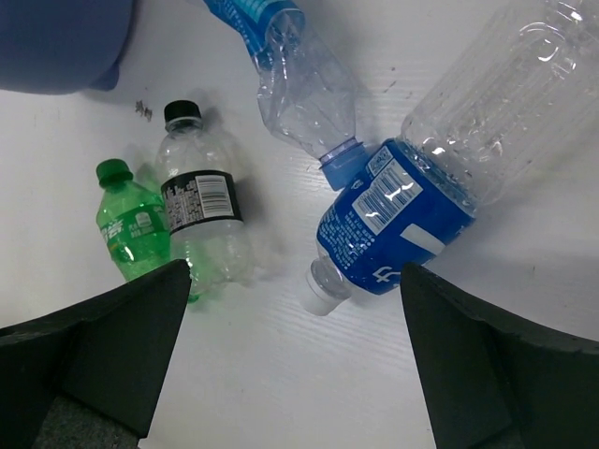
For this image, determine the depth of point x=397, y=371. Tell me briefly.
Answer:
25.3 cm from the camera.
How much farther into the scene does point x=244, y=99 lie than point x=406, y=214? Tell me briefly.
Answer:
Just about 12.4 cm.
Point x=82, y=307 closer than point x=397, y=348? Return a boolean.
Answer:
True
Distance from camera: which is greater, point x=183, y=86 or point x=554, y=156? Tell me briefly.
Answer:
Point x=183, y=86 is farther.
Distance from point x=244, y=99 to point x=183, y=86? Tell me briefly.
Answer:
Estimated: 7.7 cm.
